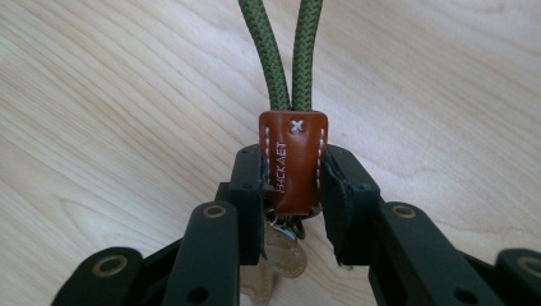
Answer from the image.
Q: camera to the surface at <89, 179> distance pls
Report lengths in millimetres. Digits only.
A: 150
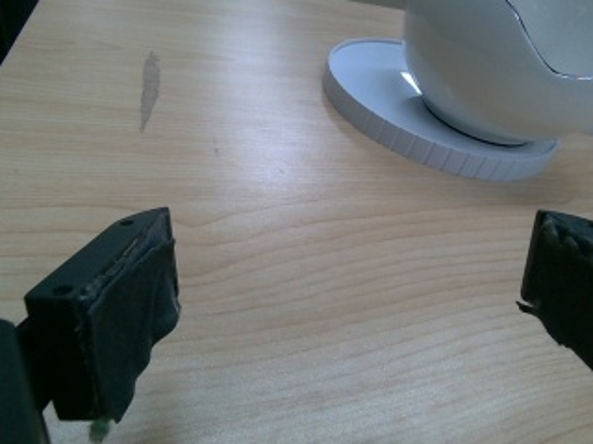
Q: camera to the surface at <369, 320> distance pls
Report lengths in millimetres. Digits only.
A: 144
